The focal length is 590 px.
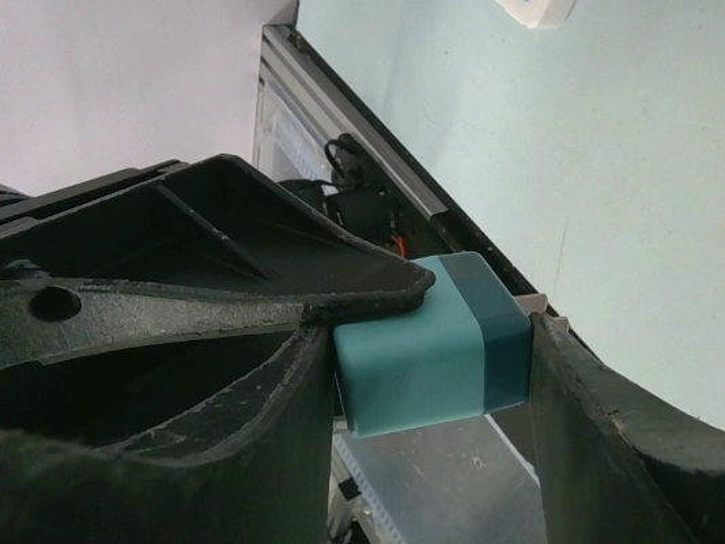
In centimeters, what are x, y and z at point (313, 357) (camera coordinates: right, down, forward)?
(-0.9, 1.6, 11.2)

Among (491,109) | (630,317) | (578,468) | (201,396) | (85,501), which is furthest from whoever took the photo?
(491,109)

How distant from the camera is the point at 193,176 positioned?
171 millimetres

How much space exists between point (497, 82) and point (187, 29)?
423 mm

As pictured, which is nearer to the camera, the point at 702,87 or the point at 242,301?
the point at 242,301

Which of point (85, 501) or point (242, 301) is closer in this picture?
point (85, 501)

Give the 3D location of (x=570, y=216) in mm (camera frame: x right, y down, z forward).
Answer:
(150, -40, 406)

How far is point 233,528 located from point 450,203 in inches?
18.65

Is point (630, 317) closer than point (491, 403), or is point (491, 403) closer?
point (491, 403)

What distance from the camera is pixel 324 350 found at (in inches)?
4.67

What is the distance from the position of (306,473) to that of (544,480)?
1.91 inches

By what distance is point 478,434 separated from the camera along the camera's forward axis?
571 millimetres

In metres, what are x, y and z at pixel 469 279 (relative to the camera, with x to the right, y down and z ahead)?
(0.027, 0.002, 0.144)

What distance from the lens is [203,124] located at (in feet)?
2.620

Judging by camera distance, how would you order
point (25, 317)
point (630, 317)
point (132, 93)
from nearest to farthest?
point (25, 317)
point (630, 317)
point (132, 93)

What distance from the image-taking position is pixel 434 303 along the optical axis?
13.7 cm

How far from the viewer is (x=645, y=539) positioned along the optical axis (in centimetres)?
5.8

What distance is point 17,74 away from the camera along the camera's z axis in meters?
0.643

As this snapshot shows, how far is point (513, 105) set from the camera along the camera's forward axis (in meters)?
0.423

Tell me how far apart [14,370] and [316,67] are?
1.887ft

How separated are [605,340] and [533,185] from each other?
0.416ft

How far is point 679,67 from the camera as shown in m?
0.307

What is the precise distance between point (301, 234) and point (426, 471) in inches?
22.83
